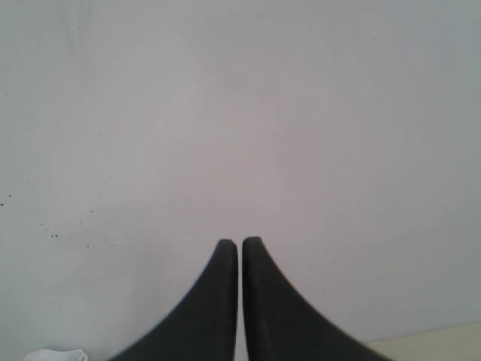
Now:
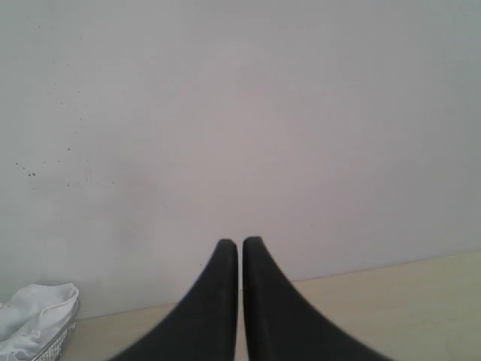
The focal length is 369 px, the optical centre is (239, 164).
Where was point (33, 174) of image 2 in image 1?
[56, 236]
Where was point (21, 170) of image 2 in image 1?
[45, 231]
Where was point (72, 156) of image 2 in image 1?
[94, 217]
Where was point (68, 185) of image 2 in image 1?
[88, 246]
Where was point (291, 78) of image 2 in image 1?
[298, 146]
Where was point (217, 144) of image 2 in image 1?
[230, 207]
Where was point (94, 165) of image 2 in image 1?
[113, 226]
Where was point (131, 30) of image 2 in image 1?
[157, 106]
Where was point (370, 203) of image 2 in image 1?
[380, 267]
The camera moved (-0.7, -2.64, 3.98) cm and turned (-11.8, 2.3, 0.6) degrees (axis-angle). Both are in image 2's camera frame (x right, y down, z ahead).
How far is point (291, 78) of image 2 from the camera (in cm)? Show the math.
Same point in image 1: (298, 146)
Lens distortion: small
Without the rotation = (298, 146) rotated by (11.8, -2.3, -0.6) degrees = (284, 68)
Shift in y = 68 - 78 = -10 px
Pixels from centre = 68 - 164 = -96 px
Depth = (focal length * move down - pixels from centre * move ahead) / shift = (369 * (-2.64) - (-96) * 3.98) / (-10) = (-974.16 - (-382.08)) / (-10) = -592.08 / (-10) = 59.2 cm
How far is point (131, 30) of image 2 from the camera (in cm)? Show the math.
Same point in image 1: (157, 106)
Lens distortion: small
Without the rotation = (157, 106) rotated by (11.8, -2.3, -0.6) degrees = (135, 24)
Shift in y = 24 - 30 = -6 px, too small to triangulate
Estimated depth ~ 59.8 cm
